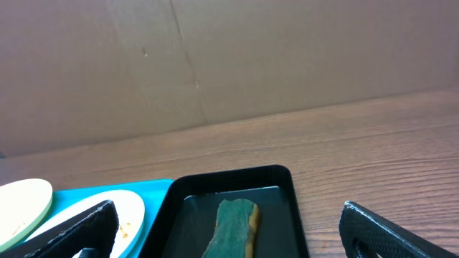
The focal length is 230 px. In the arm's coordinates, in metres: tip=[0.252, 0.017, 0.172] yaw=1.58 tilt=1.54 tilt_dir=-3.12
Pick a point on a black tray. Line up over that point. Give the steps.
Black tray: pixel (181, 233)
Spot straight below the gripper: below the image
Error right in the image: about -0.108 m
Error up in the image: about 0.153 m
Image right, in the arm's axes = (cos(yaw), sin(yaw)) = (cos(1.58), sin(1.58)) = (-0.009, 1.000)
Image up, in the arm's axes = (-sin(yaw), cos(yaw)) = (-1.000, -0.009)
Move = error right * image right + error up * image up = -0.108 * (-0.009, 1.000) + 0.153 * (-1.000, -0.009) = (-0.152, -0.109) m
Goal = tip + move = (0.252, 0.017) + (-0.152, -0.109) = (0.100, -0.092) m
Distance to move = sqrt((-0.152)^2 + (-0.109)^2) = 0.187 m
Lined up already (within 0.02 m)? 0.187 >= 0.02, so no
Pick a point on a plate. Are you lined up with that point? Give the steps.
Plate: pixel (128, 201)
Spot straight below the gripper: below the image
Error right in the image: about -0.210 m
Error up in the image: about 0.222 m
Image right, in the arm's axes = (cos(yaw), sin(yaw)) = (cos(1.58), sin(1.58)) = (-0.009, 1.000)
Image up, in the arm's axes = (-sin(yaw), cos(yaw)) = (-1.000, -0.009)
Move = error right * image right + error up * image up = -0.210 * (-0.009, 1.000) + 0.222 * (-1.000, -0.009) = (-0.220, -0.212) m
Goal = tip + move = (0.252, 0.017) + (-0.220, -0.212) = (0.032, -0.195) m
Distance to move = sqrt((-0.220)^2 + (-0.212)^2) = 0.306 m
Lined up (within 0.02 m)? 0.306 >= 0.02, so no
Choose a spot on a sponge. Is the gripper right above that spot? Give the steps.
Sponge: pixel (238, 212)
Spot straight below the gripper: below the image
Error right in the image: about -0.022 m
Error up in the image: about 0.151 m
Image right, in the arm's axes = (cos(yaw), sin(yaw)) = (cos(1.58), sin(1.58)) = (-0.009, 1.000)
Image up, in the arm's axes = (-sin(yaw), cos(yaw)) = (-1.000, -0.009)
Move = error right * image right + error up * image up = -0.022 * (-0.009, 1.000) + 0.151 * (-1.000, -0.009) = (-0.151, -0.023) m
Goal = tip + move = (0.252, 0.017) + (-0.151, -0.023) = (0.101, -0.006) m
Distance to move = sqrt((-0.151)^2 + (-0.023)^2) = 0.153 m
Lined up (within 0.02 m)? 0.153 >= 0.02, so no
